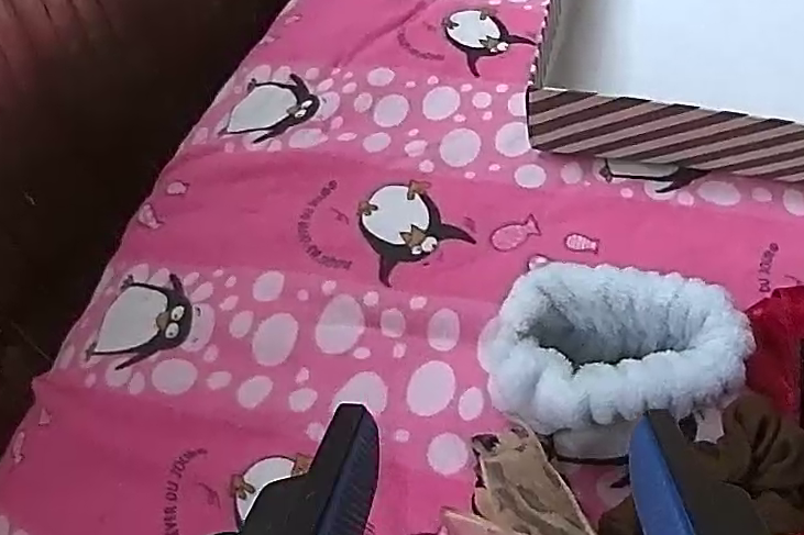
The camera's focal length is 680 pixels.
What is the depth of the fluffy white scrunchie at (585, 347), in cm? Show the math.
Real span ≈ 8.1 cm
Opposite edges: (482, 358), (747, 321)
Span in the image = √((747 - 482)² + (358 - 321)²) = 268 px
Distance from the camera = focal length · real span / span in the image = 680 · 8.1 / 268 = 20.6 cm
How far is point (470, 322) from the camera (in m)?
0.25
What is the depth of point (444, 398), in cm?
23.5
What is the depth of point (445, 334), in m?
0.25
